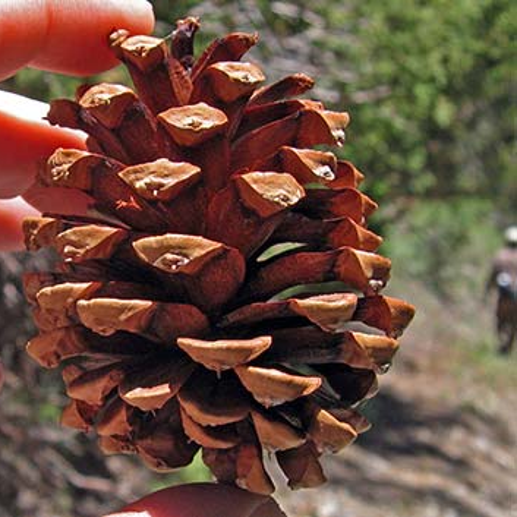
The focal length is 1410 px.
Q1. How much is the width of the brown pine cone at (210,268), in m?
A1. 0.075

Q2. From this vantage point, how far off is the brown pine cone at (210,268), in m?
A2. 0.297

